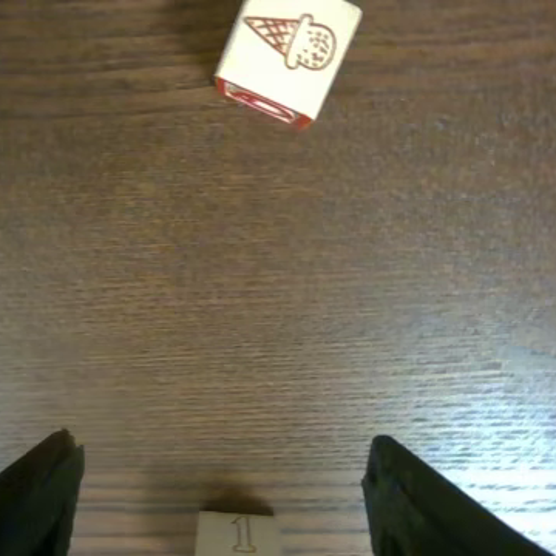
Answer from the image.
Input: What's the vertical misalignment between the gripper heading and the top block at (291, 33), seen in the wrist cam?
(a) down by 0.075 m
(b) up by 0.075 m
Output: (b) up by 0.075 m
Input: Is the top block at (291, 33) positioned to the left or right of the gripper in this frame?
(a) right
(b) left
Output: (a) right
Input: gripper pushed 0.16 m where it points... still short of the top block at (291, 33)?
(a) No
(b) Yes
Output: (a) No
